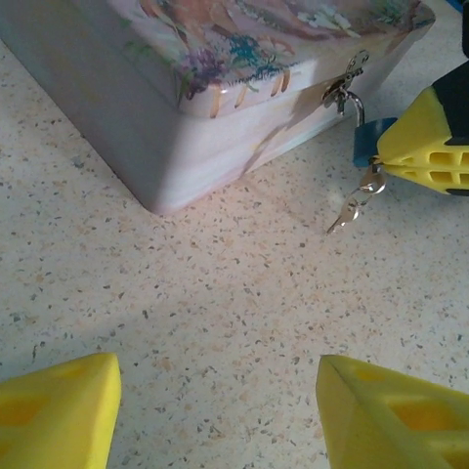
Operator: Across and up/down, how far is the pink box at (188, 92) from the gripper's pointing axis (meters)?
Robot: left: 0.012 m, up: 0.056 m
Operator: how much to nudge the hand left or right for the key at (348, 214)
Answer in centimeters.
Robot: right: 7.9 cm
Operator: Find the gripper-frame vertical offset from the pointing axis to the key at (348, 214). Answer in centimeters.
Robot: down: 2.2 cm
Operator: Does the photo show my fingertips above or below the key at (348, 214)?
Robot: below
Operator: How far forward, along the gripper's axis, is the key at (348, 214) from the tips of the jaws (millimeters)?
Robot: about 147 mm
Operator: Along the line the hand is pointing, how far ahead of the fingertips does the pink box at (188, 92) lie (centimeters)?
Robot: about 8.0 cm
